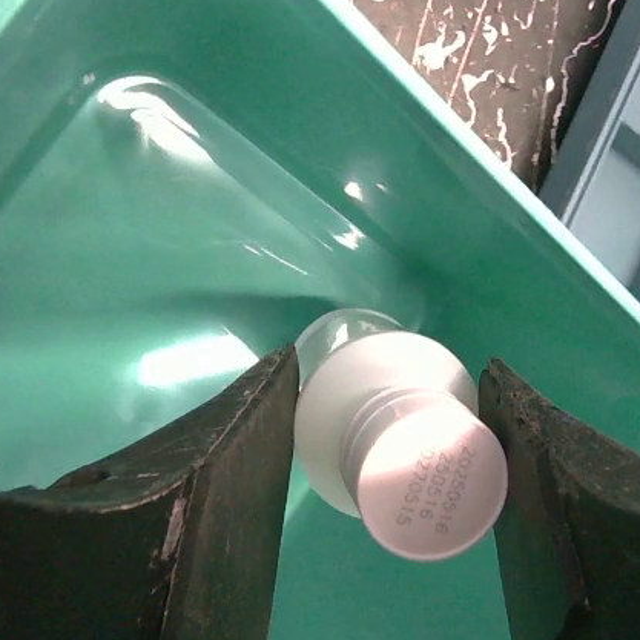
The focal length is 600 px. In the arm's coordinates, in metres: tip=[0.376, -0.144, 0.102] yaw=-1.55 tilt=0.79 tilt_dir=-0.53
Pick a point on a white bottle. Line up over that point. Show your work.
White bottle: at (398, 451)
Going straight down, the gripper lands at: (388, 367)
Offset right in the image ≈ -0.021 m
Offset up in the image ≈ 0.003 m
Image right, in the arm's axes = (cos(yaw), sin(yaw)) = (cos(-1.55), sin(-1.55)) = (0.021, -1.000)
Image up, in the arm's axes = (-sin(yaw), cos(yaw)) = (1.000, 0.021)
Move = offset right × image right + offset up × image up = -0.021 × (0.021, -1.000) + 0.003 × (1.000, 0.021) = (0.003, 0.021) m
New position = tip + move = (0.376, -0.144) + (0.003, 0.021) = (0.379, -0.123) m
Distance to move = √(0.003² + 0.021²) = 0.021 m
Lined up to begin with (within 0.02 m)? 0.021 ≥ 0.02, so no
